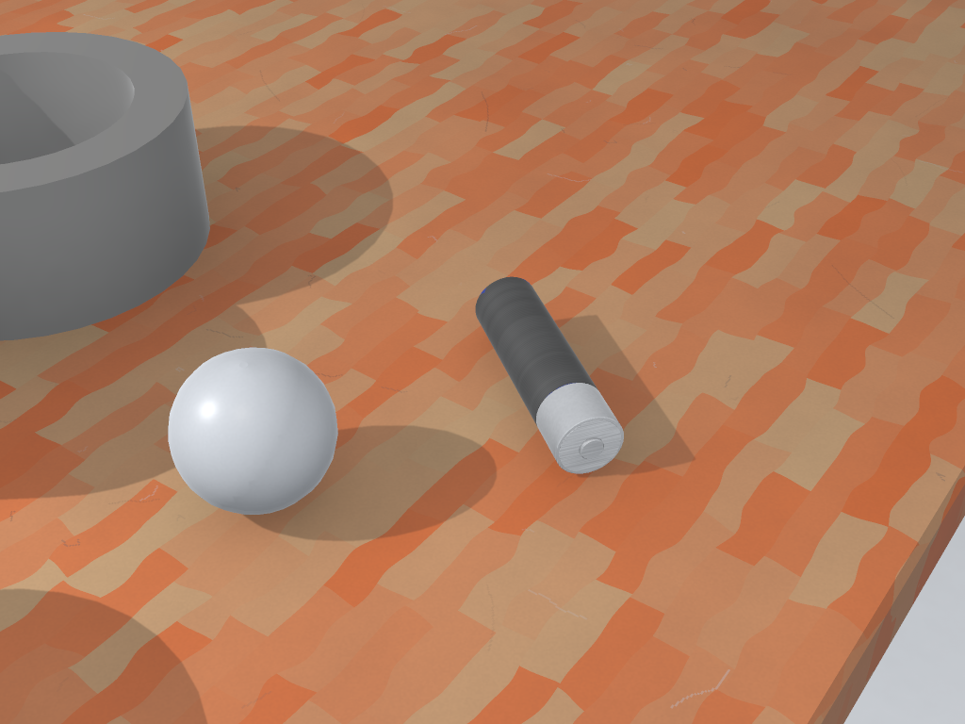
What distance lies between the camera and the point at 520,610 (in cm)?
27.6

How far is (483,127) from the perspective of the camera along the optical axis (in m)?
0.460

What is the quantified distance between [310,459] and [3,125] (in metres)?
0.203

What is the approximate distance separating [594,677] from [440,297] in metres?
0.145

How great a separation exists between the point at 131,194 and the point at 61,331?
0.046 meters

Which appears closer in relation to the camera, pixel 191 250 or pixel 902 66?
pixel 191 250

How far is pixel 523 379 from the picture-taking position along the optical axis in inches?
12.64

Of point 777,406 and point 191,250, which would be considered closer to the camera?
point 777,406

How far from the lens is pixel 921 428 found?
324 millimetres

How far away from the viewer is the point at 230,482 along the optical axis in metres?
0.278

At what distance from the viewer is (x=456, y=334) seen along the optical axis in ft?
1.175

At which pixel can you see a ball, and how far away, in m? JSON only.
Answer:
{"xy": [253, 431], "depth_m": 0.275}

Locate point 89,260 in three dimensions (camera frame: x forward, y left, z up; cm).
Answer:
(35.1, 11.2, 2.9)

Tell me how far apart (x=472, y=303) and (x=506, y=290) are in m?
0.029

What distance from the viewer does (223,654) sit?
10.51 inches

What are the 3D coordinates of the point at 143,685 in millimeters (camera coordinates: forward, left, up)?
(261, 72, -68)

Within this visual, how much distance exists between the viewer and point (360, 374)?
34.3 centimetres

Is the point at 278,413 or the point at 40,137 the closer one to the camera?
the point at 278,413
